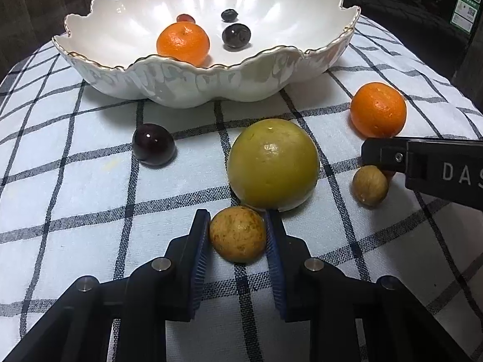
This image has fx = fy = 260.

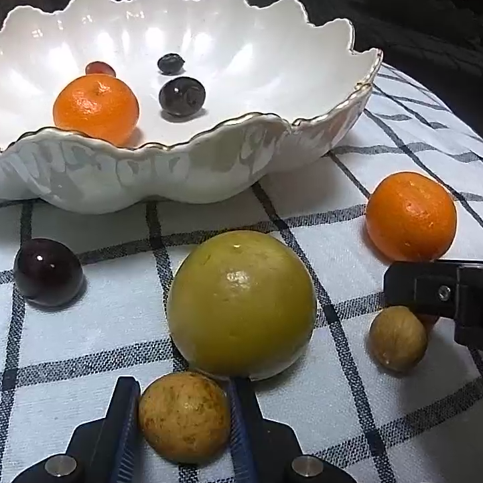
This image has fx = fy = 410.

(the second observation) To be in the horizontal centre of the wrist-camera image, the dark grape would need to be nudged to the right.
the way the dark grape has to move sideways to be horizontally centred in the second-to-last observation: right.
